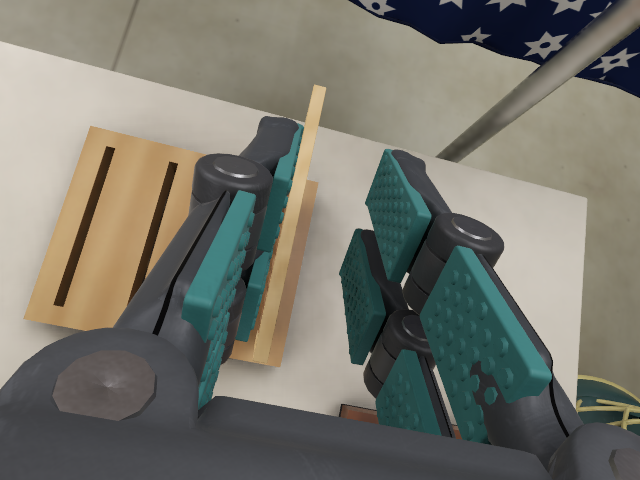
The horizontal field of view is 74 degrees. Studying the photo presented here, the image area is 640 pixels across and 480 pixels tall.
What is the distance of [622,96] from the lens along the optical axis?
1450 millimetres

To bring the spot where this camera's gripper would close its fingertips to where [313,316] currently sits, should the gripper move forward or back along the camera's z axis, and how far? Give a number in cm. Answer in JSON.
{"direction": "forward", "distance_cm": 24.0}

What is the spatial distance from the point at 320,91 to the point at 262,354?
0.121 m

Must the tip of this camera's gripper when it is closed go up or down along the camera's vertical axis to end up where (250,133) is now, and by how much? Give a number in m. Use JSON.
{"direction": "up", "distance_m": 0.096}

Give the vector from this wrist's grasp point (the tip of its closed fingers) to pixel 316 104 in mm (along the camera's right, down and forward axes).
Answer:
(-3, -60, 66)

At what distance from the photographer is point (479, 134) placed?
441 millimetres

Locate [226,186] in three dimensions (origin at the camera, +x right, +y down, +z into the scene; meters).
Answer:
(-0.018, -0.010, 0.079)

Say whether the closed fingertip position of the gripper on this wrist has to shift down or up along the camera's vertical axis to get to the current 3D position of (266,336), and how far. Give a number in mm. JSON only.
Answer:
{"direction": "down", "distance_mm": 42}

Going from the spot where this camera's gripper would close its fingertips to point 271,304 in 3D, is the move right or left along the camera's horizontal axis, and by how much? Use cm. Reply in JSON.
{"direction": "left", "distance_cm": 2.1}

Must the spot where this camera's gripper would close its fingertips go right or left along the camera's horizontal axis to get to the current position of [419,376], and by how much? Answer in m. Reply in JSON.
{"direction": "right", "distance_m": 0.021}

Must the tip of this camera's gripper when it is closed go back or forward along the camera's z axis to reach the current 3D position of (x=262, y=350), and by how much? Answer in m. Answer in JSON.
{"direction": "forward", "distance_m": 0.041}

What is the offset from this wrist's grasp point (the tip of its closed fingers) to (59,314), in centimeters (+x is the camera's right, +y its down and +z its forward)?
(-19.2, 5.8, 18.0)

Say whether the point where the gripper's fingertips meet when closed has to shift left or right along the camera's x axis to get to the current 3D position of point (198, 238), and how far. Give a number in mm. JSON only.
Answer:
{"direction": "left", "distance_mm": 19}

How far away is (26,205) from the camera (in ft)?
1.133

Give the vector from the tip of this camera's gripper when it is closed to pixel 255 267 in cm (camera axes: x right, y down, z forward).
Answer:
(-1.8, 1.0, -1.7)

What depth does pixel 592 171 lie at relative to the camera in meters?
1.370

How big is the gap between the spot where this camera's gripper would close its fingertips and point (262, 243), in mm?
34

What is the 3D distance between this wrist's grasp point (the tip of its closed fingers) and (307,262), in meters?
0.249
